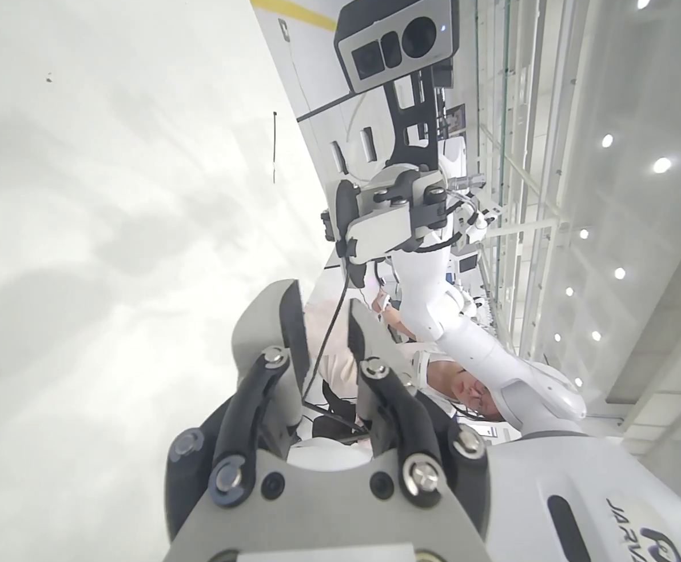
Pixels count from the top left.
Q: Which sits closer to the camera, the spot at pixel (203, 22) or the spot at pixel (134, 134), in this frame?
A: The spot at pixel (134, 134)
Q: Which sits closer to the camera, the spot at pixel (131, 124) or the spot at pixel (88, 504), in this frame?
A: The spot at pixel (88, 504)
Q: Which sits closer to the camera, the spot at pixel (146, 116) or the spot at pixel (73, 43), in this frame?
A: The spot at pixel (73, 43)
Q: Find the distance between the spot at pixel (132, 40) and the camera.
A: Around 24.9 cm
